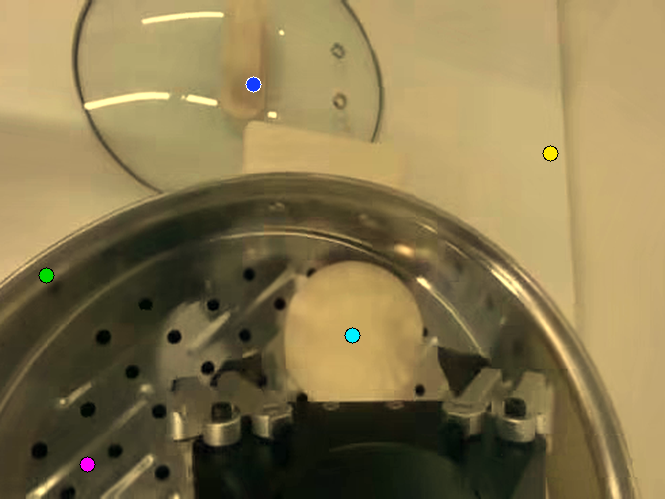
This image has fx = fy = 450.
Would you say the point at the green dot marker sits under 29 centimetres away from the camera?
Yes

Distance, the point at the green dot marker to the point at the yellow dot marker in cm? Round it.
51

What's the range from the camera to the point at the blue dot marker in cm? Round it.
39

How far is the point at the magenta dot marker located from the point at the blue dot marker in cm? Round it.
31

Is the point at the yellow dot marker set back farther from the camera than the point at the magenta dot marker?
Yes

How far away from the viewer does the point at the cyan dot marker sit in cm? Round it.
22

